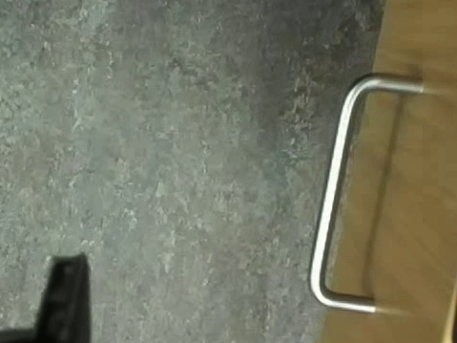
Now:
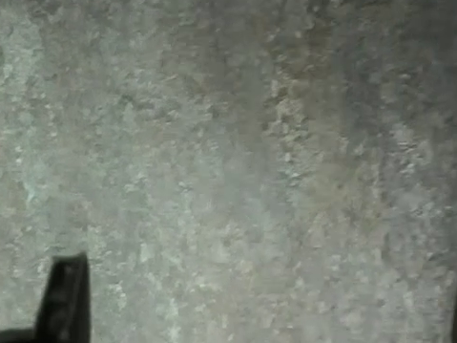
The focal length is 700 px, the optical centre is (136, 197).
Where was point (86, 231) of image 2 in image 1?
[116, 162]
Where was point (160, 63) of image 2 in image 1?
[211, 41]
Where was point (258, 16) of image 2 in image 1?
[299, 22]
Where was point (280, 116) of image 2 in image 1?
[295, 107]
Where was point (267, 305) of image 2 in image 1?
[245, 251]
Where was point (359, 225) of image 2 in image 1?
hidden
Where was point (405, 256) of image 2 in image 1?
hidden
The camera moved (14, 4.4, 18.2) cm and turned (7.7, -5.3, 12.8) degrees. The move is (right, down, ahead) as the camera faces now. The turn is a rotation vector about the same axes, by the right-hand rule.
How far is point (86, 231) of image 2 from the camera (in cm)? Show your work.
Match in image 1: (116, 162)
Lens distortion: small
Without the rotation = (116, 162) rotated by (-7.7, 5.3, -12.8) degrees = (184, 254)
Parallax in x = 184 - 86 = 98 px
Pixels from centre = 184 - 136 = 48 px
Depth = (focal length * move right - pixels from centre * move ahead) / parallax = (700 * 14 - 48 * 18.2) / 98 = (9800 - 873.6) / 98 = 8926.4 / 98 = 91.1 cm
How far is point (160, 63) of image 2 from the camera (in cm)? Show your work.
Match in image 1: (211, 41)
Lens distortion: small
Without the rotation = (211, 41) rotated by (-7.7, 5.3, -12.8) degrees = (249, 116)
Parallax in x = 249 - 160 = 89 px
Pixels from centre = 249 - 136 = 113 px
Depth = (focal length * move right - pixels from centre * move ahead) / parallax = (700 * 14 - 113 * 18.2) / 89 = (9800 - 2056.6) / 89 = 7743.4 / 89 = 87.0 cm
